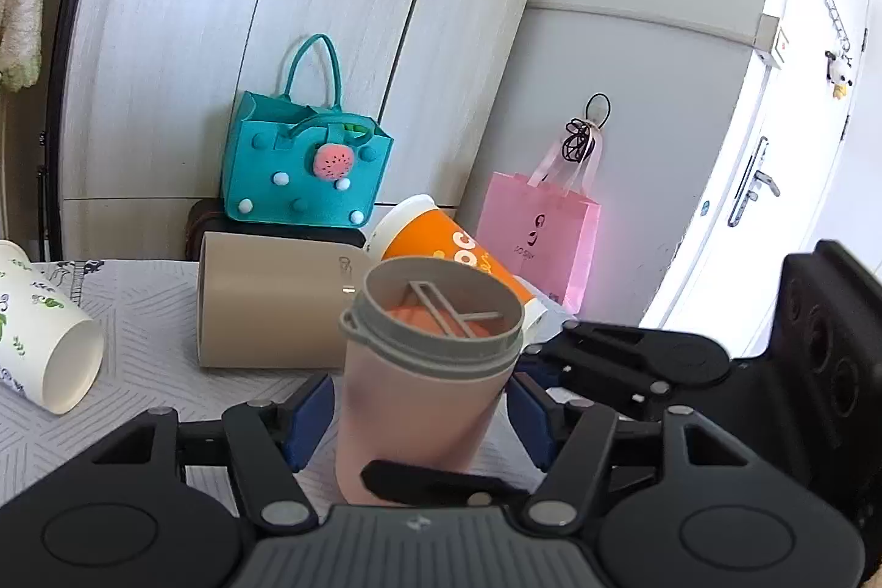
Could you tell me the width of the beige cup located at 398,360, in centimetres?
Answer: 5.7 centimetres
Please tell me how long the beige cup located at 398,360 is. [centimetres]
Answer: 8.0 centimetres
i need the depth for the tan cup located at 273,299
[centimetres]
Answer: 22.3 centimetres
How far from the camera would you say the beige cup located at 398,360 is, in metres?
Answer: 0.140 metres
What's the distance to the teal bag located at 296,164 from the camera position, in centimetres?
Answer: 75.7 centimetres
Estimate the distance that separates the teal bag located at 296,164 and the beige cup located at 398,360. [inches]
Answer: 26.9 inches
